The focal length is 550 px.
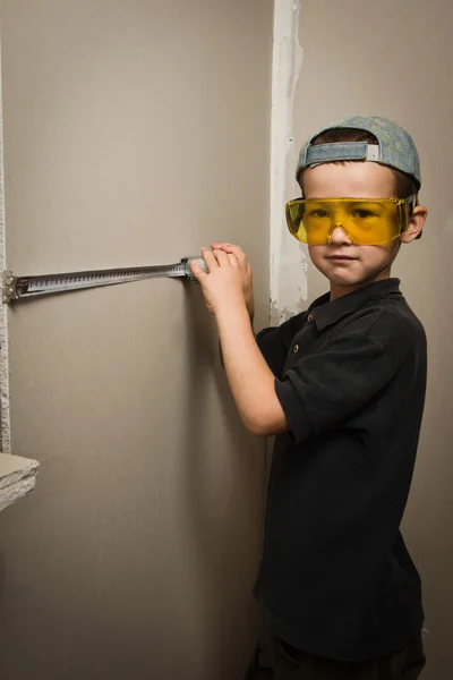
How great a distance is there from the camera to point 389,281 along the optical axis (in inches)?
34.9

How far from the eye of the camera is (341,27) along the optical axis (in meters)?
1.36

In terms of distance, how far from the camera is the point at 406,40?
1316mm

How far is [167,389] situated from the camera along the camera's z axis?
0.88 meters

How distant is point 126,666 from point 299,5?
58.1 inches

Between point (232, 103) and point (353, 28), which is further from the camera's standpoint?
point (353, 28)

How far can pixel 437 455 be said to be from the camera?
58.2 inches

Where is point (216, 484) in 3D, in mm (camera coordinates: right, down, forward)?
(-20, 300, 1150)

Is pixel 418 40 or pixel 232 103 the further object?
pixel 418 40

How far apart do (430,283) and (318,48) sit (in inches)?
25.7

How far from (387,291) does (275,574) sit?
493 millimetres

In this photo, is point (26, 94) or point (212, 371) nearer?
point (26, 94)

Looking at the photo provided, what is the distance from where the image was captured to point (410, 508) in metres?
1.52

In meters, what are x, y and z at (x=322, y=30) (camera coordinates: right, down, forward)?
(0.24, -0.77, 1.38)

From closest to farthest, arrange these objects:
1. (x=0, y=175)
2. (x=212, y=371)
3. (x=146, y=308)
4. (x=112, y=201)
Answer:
1. (x=0, y=175)
2. (x=112, y=201)
3. (x=146, y=308)
4. (x=212, y=371)

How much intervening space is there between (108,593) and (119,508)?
4.4 inches

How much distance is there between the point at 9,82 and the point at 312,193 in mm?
509

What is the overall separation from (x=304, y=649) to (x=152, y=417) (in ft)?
1.45

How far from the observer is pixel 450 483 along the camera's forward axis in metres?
1.48

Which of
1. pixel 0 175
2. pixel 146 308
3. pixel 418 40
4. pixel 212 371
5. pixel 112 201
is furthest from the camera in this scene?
pixel 418 40

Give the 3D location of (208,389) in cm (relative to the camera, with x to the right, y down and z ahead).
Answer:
(-3, 10, 108)

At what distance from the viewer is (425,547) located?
4.98 feet

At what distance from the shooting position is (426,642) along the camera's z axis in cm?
155
